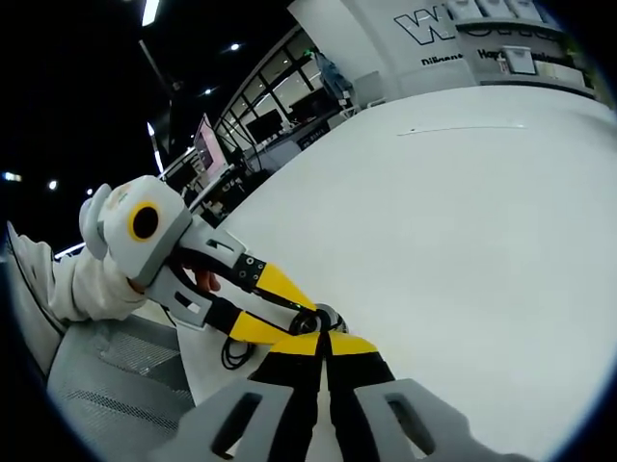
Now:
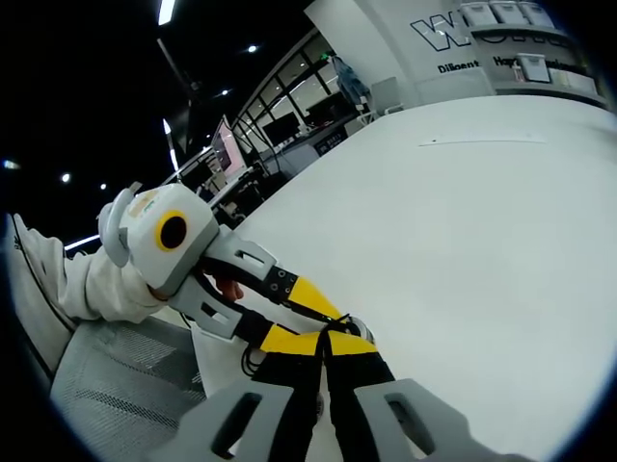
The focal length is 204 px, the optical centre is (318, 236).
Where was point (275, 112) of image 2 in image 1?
[258, 109]
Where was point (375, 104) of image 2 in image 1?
[358, 98]
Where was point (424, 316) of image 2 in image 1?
[401, 300]
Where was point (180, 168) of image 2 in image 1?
[165, 170]
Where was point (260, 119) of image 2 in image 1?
[244, 118]
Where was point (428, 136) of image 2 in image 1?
[408, 125]
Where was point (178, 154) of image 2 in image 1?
[163, 156]
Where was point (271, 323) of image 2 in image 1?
[240, 310]
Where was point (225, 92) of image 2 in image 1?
[208, 92]
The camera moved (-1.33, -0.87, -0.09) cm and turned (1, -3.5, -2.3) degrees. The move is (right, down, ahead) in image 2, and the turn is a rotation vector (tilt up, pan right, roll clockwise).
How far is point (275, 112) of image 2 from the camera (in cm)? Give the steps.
Match in image 1: (258, 109)
Lens distortion: too large to triangulate
Depth by eye ≈ 417.2 cm
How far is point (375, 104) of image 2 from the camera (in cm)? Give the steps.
Match in image 1: (358, 98)
Lens distortion: too large to triangulate
Depth by eye ≈ 197.1 cm
